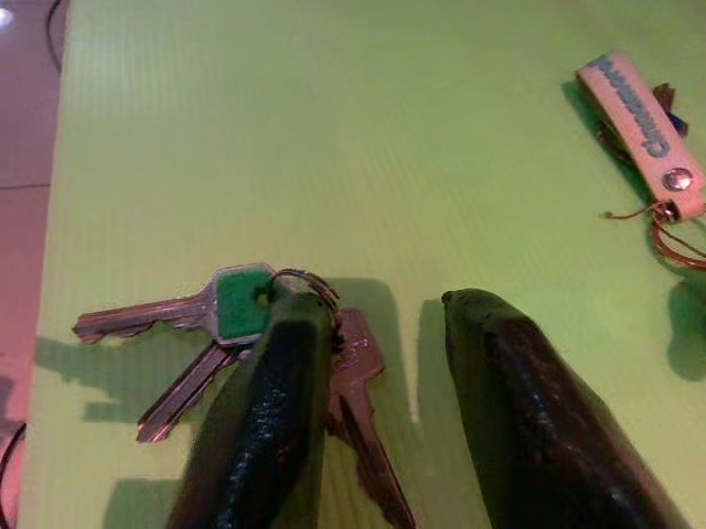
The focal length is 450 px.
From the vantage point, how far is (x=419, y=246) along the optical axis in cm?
12.2

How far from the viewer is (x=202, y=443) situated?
0.066 m

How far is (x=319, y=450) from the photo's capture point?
82 mm

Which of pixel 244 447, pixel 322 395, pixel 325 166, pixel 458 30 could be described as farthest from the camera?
pixel 458 30

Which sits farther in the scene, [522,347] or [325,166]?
[325,166]

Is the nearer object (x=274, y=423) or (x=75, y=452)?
(x=274, y=423)

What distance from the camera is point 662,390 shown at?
0.356 ft

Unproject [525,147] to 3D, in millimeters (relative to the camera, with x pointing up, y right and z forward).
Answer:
(38, 57, 149)

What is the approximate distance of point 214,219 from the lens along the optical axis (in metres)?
0.119

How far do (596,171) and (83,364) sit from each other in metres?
0.156

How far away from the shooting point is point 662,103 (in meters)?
0.168

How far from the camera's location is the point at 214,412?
0.071 meters

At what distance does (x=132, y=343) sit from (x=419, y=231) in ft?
0.252

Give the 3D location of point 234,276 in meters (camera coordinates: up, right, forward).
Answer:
(-0.003, -0.029, 0.108)

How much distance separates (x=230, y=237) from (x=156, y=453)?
53mm

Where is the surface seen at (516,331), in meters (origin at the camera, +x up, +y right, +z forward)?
(-0.012, 0.028, 0.078)

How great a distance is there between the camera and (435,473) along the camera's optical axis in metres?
0.091

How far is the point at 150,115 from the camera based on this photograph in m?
0.138

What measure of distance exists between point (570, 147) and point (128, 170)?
14.0 centimetres

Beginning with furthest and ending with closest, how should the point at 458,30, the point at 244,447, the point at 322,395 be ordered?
the point at 458,30 > the point at 322,395 > the point at 244,447

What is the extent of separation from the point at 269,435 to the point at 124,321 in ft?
0.191

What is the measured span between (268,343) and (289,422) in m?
0.021

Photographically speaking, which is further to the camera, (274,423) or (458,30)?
(458,30)
